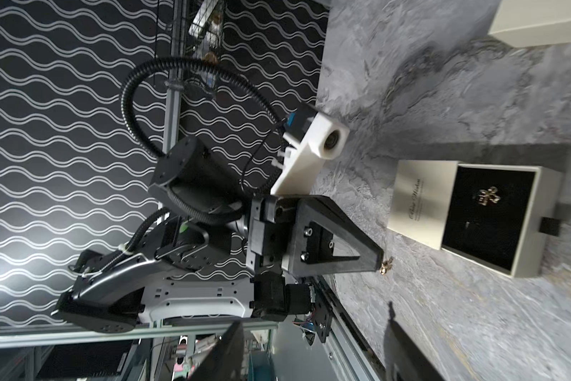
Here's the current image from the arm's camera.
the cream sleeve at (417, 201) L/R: Right
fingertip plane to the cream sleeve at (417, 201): 161 millimetres
